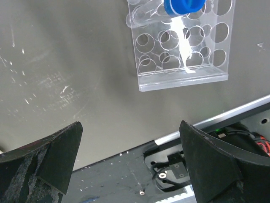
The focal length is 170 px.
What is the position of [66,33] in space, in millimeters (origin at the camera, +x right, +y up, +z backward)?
(-63, 65, -152)

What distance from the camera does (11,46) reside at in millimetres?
156

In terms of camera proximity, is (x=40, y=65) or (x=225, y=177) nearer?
(x=225, y=177)

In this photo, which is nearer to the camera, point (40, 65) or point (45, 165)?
point (45, 165)

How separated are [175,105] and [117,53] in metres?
0.087

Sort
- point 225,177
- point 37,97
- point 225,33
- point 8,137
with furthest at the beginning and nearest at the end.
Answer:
point 8,137 > point 37,97 > point 225,33 > point 225,177

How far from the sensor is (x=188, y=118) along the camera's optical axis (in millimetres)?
198

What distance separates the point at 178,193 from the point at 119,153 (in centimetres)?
12.5

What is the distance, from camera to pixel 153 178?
238mm

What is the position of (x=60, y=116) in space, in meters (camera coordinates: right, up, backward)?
(-0.087, -0.016, -0.193)

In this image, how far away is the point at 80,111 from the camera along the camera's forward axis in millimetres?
191

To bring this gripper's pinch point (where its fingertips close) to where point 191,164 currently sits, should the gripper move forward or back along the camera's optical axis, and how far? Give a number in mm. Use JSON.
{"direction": "back", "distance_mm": 27}

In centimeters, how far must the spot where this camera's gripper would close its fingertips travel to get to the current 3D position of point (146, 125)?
5.6

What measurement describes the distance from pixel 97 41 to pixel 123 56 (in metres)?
0.028

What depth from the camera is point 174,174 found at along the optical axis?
0.752 feet

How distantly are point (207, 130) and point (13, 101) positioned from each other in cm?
22.7

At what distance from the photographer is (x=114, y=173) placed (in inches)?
9.30

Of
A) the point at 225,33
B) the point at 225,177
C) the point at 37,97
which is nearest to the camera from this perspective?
the point at 225,177

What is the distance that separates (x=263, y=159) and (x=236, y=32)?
0.130 m

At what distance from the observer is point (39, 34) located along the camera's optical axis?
152 millimetres

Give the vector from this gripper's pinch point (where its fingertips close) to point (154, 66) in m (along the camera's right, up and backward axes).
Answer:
(0.023, 0.057, -0.019)

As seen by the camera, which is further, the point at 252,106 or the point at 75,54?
the point at 252,106

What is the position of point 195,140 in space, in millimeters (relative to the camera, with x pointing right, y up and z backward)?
(42, -26, -114)

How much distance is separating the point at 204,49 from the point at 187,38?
0.070 ft

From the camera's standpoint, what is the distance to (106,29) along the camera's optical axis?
152mm

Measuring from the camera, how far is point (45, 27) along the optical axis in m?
0.149

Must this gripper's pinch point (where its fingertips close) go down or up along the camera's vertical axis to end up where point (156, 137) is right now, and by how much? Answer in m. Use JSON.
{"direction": "down", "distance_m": 0.023}
